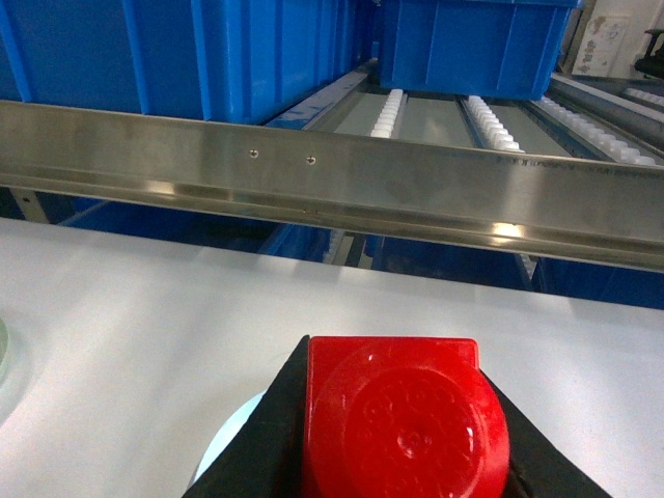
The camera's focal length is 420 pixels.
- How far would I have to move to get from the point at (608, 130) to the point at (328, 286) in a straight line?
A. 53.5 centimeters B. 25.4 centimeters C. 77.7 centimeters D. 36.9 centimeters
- A
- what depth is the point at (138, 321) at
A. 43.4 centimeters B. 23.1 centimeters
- A
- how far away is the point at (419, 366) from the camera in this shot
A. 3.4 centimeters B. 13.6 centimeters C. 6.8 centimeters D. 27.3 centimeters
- C
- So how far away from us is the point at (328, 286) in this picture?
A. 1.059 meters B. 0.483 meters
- B
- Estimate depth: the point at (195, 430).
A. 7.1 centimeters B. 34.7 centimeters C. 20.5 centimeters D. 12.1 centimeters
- B
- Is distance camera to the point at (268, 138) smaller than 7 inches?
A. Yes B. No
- B
